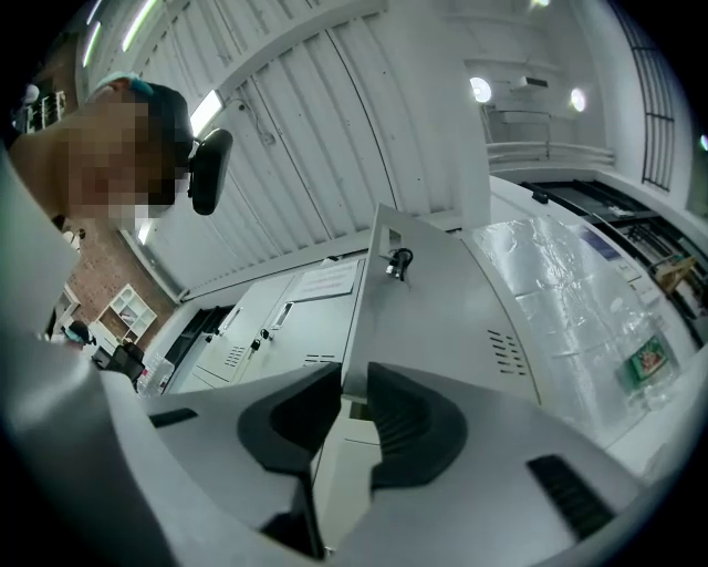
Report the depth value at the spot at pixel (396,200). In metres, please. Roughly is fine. 1.39 metres.
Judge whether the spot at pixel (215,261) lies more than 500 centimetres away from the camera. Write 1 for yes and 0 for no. 0
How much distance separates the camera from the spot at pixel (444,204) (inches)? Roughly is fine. 52 inches.
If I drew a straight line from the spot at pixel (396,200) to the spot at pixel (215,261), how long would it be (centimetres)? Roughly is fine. 291 centimetres.
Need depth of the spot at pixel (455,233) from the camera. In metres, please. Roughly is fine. 1.25 metres.
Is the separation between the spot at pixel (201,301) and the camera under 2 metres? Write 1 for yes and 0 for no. 0
